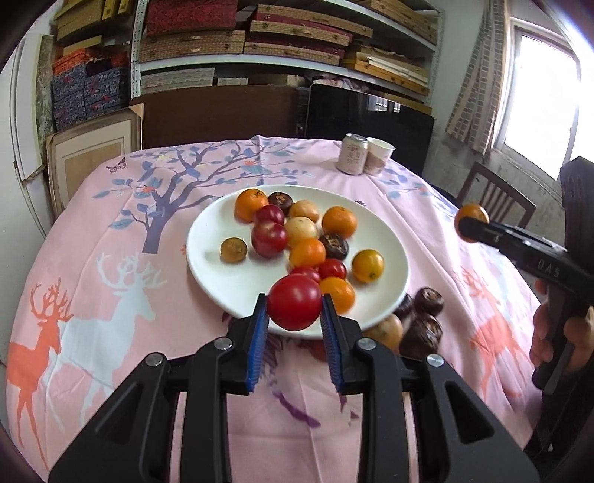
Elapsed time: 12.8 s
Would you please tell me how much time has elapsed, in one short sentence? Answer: The elapsed time is 12.8 s.
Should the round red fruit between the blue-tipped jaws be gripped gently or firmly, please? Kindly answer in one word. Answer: Gently
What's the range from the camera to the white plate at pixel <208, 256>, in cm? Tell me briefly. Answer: Close to 23.6 centimeters.
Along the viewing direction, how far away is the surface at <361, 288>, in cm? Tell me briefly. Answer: Estimated at 23.8 centimeters.
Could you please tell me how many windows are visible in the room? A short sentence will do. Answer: There is one window visible.
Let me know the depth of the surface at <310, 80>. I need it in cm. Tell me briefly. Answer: Somewhere near 110.1 centimeters.
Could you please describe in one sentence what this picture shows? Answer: A gripper with blue-tipped jaws is at a round red fruit in front of a plate of assorted fruit on a pink tablecloth printed with deer and a tree, while a hand on the right holds another black gripper with an orange fruit.
